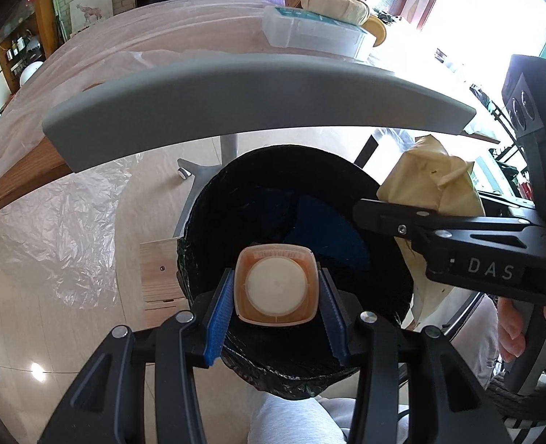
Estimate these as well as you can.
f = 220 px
Depth reading at the wrapper at pixel 429,181? Answer in a sentence.

The wrapper at pixel 429,181 has a depth from the camera of 9.4 centimetres.

is the small orange-tinted plastic bottle at pixel 276,289 more distant from the lens than the wooden block at pixel 159,271
(Y/N)

N.

At what distance from the camera does the black liner at pixel 262,178 appear? Answer in a sentence.

From the lens, the black liner at pixel 262,178 is about 24.8 centimetres away.

